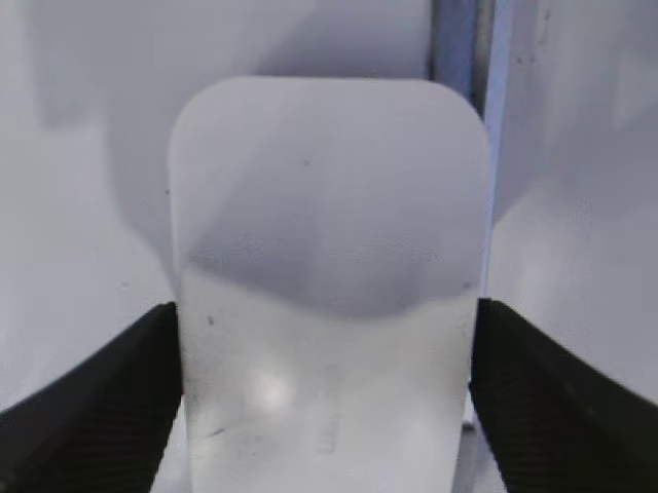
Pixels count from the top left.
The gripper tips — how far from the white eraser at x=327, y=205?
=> 3.5 centimeters
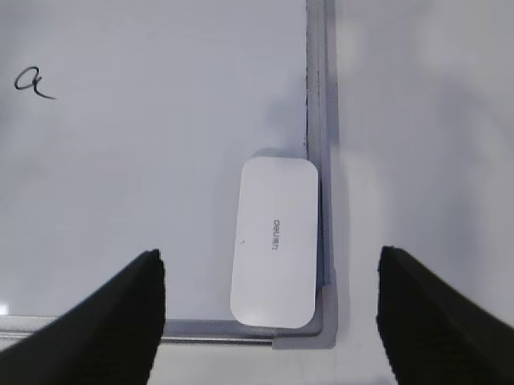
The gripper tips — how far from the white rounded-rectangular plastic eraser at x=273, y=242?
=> 18.9 centimeters
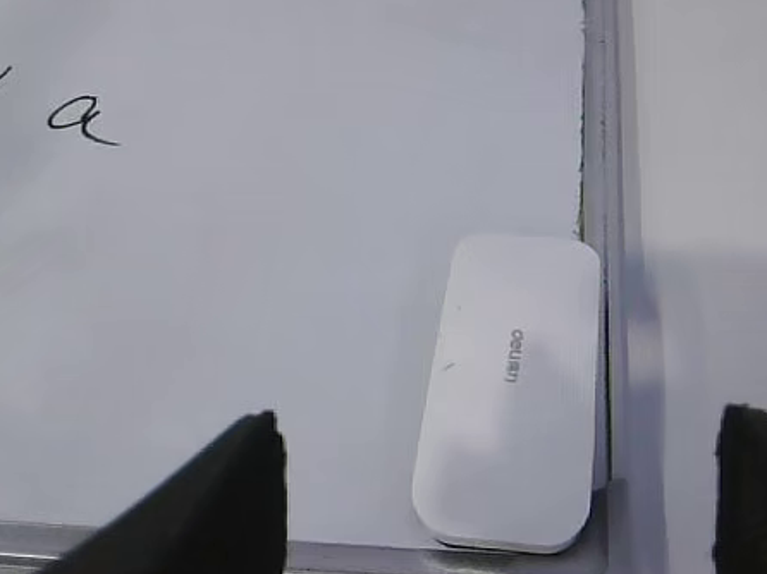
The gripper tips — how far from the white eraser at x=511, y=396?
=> 18.3 centimeters
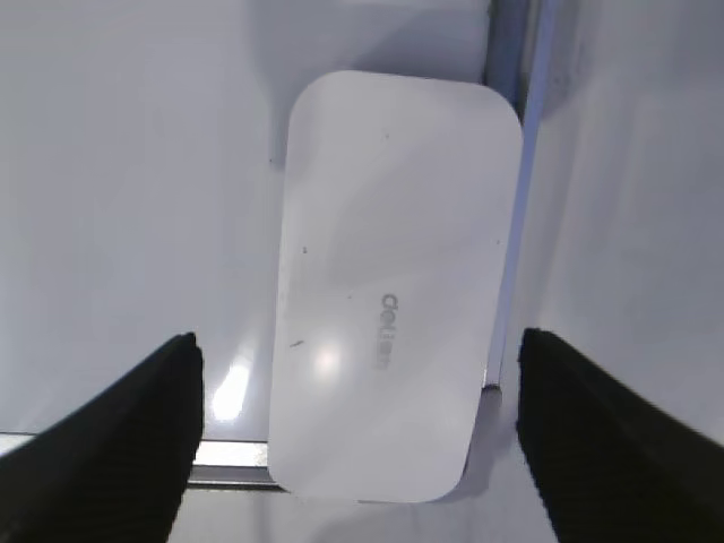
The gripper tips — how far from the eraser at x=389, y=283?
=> 4.0 centimeters
